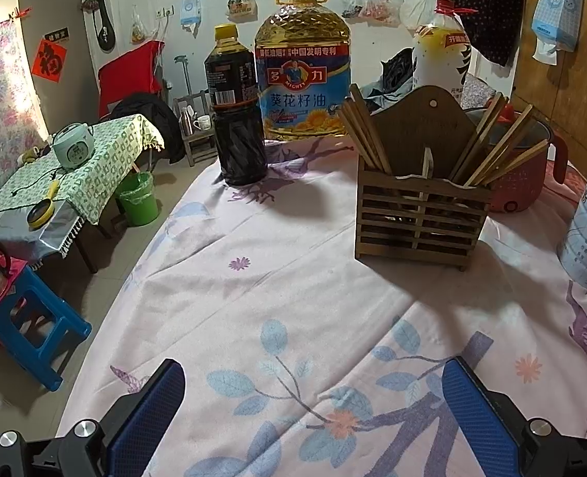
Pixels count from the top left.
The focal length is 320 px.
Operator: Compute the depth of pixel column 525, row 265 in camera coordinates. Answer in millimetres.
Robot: 346 millimeters
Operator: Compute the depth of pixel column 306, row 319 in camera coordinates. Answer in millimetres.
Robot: 316 millimeters
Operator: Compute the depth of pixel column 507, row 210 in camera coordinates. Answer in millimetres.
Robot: 404 millimeters
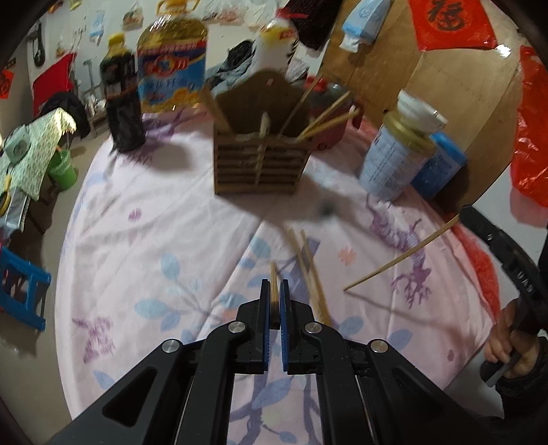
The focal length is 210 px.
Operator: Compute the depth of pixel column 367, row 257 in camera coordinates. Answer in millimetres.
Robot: 337 millimeters
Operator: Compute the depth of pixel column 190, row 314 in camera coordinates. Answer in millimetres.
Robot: 230 millimeters
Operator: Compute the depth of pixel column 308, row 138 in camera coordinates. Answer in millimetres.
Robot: 286 millimeters
